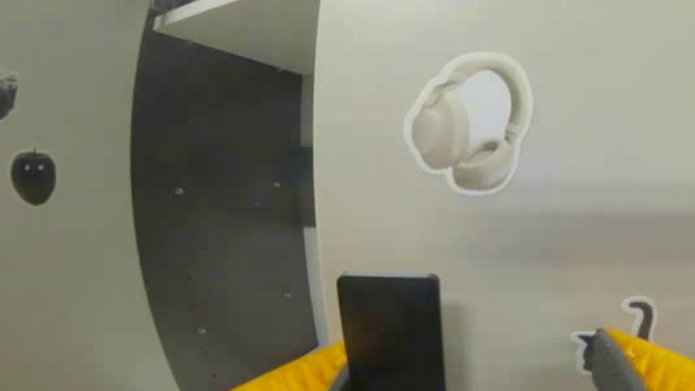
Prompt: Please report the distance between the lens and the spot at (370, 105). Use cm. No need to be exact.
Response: ~15 cm

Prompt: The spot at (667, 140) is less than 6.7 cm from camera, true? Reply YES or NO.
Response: NO

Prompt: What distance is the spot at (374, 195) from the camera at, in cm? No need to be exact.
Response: ~15 cm

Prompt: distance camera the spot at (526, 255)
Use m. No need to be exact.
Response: ~0.13 m

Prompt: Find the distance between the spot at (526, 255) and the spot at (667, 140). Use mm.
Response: ~68 mm

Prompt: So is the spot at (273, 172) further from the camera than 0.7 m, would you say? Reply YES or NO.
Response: NO

